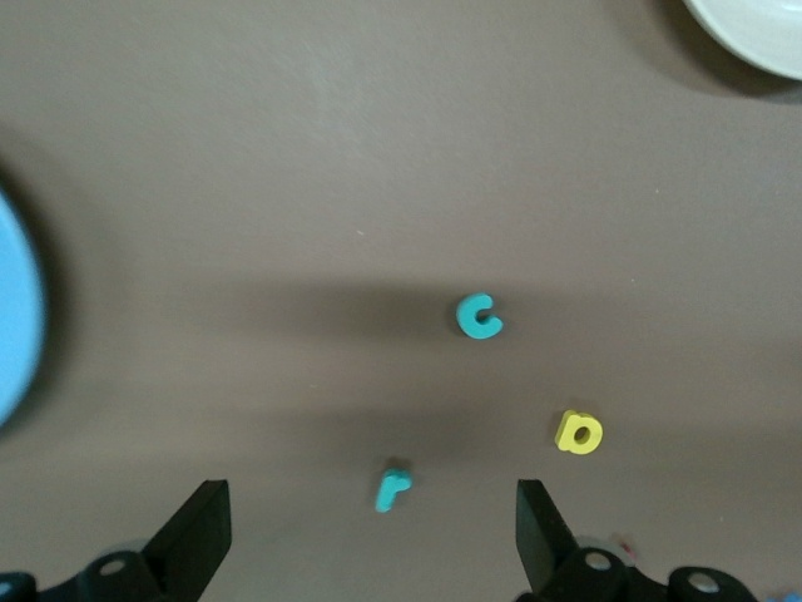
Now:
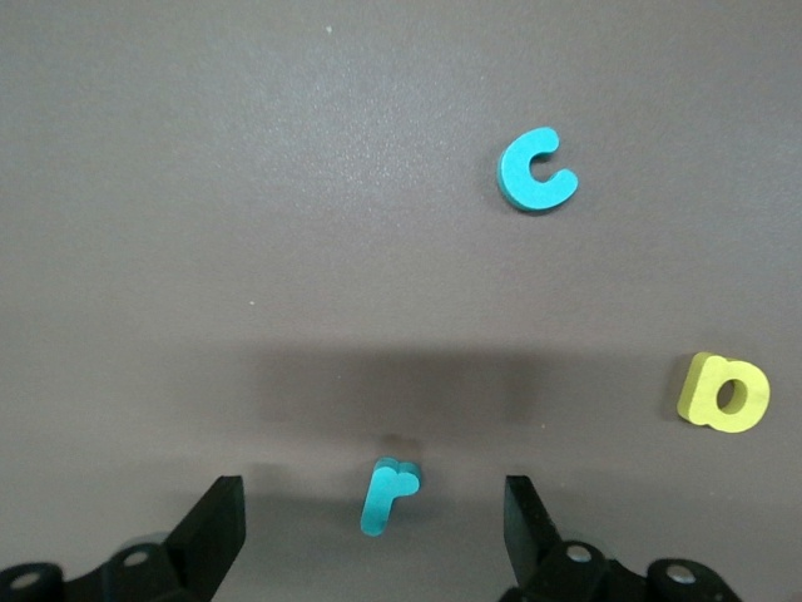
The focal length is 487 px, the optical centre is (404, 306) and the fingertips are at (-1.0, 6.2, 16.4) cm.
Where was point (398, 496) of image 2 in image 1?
[399, 490]
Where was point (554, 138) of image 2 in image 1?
[490, 301]
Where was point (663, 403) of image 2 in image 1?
[546, 437]
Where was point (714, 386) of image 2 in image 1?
[573, 430]
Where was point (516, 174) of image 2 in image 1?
[468, 320]
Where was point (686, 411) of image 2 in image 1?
[557, 443]
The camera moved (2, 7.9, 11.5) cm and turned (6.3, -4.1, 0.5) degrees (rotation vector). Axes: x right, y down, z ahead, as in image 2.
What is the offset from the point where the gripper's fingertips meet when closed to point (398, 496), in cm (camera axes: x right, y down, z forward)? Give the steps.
Same point in image 1: (399, 490)
Lens distortion: small
Without the rotation = (399, 490) rotated by (-6.3, 4.1, -0.5) degrees = (436, 554)
Parallax in y = 554 − 496 = 58 px
Pixels from centre = 554 − 306 = 248 px
Depth = (focal length × move down − pixels from centre × move ahead) ÷ parallax = (487 × 7.9 − 248 × 11.5) ÷ 58 = (3847.3 − 2852) ÷ 58 = 995.3 ÷ 58 = 17.2 cm
Right of the camera = (x − centre x) × depth ÷ focal length = (398 − 404) × 17.2 ÷ 487 = -0.2 cm
Down from the camera = (y − centre y) × depth ÷ focal length = (496 − 306) × 17.2 ÷ 487 = 6.7 cm
Offset = (right, down, depth) − fingertips = (-0.2, 6.7, 17.2) − (-1.0, 6.2, 16.4) = (0.8, 0.5, 0.8) cm
Between the fingers? maybe
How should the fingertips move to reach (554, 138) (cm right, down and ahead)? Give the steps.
Same point in image 1: (490, 301)
Lens distortion: small
Without the rotation = (490, 301) rotated by (-6.3, 4.1, -0.5) degrees = (527, 354)
Parallax in y = 354 − 138 = 216 px
Pixels from centre = 354 − 306 = 48 px
Depth = (focal length × move down − pixels from centre × move ahead) ÷ parallax = (487 × 7.9 − 48 × 11.5) ÷ 216 = (3847.3 − 552) ÷ 216 = 3295.3 ÷ 216 = 15.3 cm
Right of the camera = (x − centre x) × depth ÷ focal length = (554 − 404) × 15.3 ÷ 487 = 4.7 cm
Down from the camera = (y − centre y) × depth ÷ focal length = (138 − 306) × 15.3 ÷ 487 = -5.3 cm
Offset = (right, down, depth) − fingertips = (4.7, -5.3, 15.3) − (-1.0, 6.2, 16.4) = (5.7, -11.5, -1.1) cm
Between the fingers? no
